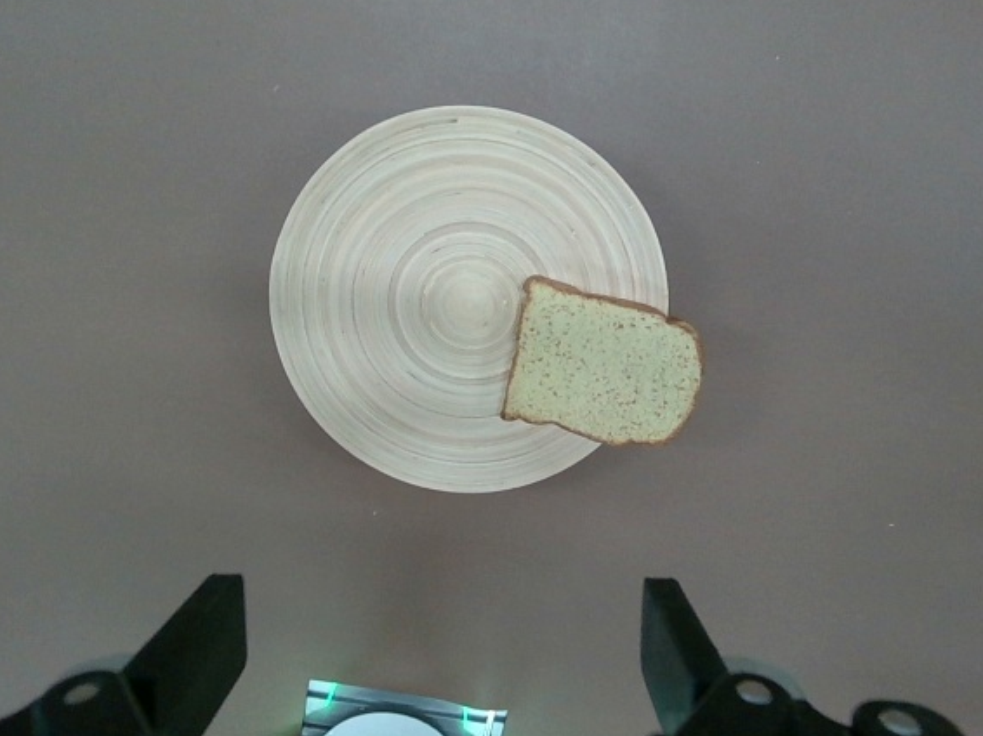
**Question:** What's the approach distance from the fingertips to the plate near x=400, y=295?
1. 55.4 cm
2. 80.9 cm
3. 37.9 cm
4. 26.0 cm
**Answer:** 3

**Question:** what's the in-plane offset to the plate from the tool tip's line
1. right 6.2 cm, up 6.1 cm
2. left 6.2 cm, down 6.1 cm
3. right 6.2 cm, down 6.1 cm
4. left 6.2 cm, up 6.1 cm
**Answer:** 4

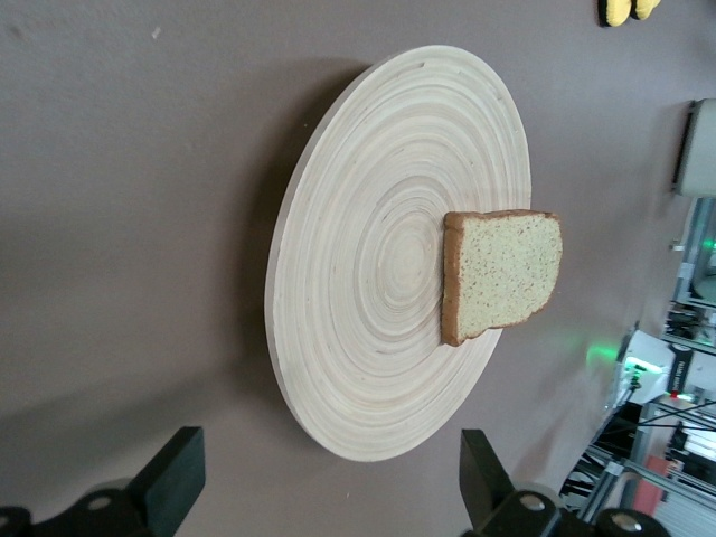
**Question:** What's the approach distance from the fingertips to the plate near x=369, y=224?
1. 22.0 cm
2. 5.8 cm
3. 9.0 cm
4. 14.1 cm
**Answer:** 4

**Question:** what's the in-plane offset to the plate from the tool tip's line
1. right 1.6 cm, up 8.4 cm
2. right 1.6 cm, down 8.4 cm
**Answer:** 1

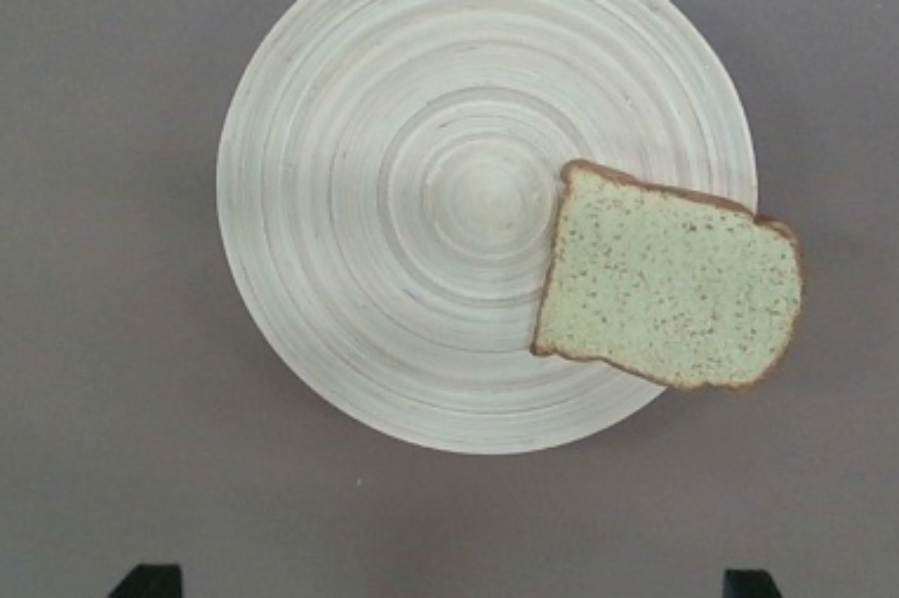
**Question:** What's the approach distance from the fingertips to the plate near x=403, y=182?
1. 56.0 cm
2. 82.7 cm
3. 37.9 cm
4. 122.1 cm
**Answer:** 3

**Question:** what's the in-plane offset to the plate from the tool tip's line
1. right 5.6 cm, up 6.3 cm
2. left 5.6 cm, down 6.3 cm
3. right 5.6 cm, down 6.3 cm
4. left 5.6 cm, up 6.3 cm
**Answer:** 4

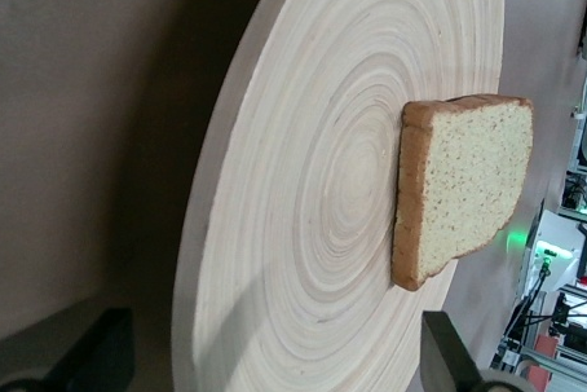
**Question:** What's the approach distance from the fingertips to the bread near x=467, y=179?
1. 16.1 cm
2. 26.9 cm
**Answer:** 1

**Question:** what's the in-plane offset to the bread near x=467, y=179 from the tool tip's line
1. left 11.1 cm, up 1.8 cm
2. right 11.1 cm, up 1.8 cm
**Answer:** 2

